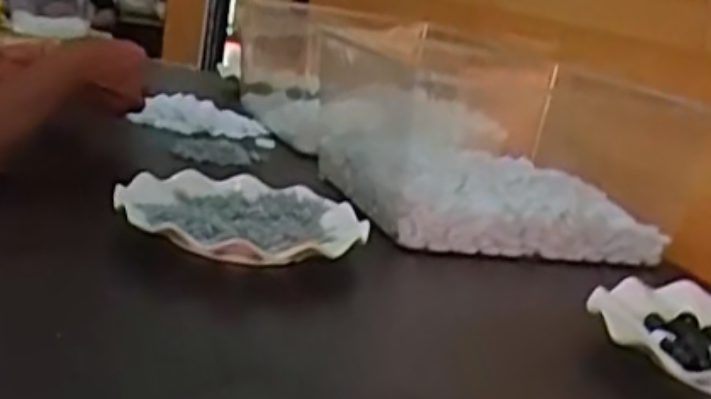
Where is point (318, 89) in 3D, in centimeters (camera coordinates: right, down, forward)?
(-4.8, -14.2, 123.9)

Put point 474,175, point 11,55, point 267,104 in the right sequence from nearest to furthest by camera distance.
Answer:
point 474,175, point 11,55, point 267,104

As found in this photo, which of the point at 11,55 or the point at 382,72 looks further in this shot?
the point at 382,72

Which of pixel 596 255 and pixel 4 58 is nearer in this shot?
pixel 596 255

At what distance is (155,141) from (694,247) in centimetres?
55.4

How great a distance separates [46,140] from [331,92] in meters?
0.492

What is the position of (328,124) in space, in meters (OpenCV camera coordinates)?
(-0.029, -0.081, 1.047)

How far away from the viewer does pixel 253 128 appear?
1.145 m

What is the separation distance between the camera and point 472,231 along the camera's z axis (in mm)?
774

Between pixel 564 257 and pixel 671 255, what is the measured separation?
0.104 metres

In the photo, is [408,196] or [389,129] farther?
[389,129]

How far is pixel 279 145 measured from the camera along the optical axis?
1061 millimetres

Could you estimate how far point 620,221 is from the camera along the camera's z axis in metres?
0.823

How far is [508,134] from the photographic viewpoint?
44.64 inches

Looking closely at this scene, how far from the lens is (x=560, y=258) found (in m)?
0.806

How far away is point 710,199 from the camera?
81.5 centimetres

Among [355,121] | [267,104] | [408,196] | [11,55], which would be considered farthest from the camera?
[267,104]

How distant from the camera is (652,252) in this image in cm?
83.5

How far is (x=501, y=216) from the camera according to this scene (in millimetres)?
786

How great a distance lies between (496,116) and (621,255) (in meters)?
0.350

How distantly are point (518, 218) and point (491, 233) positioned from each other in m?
0.031

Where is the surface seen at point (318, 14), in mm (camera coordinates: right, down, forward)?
(-61, -301, 1571)

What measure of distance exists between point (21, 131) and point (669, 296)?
1.673 feet
